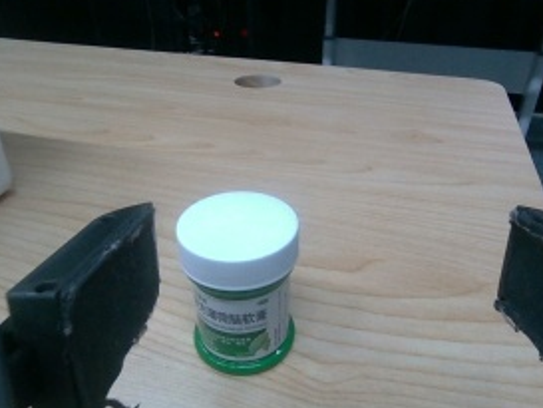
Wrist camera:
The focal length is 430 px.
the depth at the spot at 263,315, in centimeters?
About 15 cm

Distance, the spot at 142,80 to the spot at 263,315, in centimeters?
About 38 cm

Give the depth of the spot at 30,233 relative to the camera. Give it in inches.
About 9 in

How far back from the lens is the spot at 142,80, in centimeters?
About 46 cm

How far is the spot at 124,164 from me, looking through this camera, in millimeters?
About 300 mm

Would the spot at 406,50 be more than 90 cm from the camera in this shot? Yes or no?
Yes

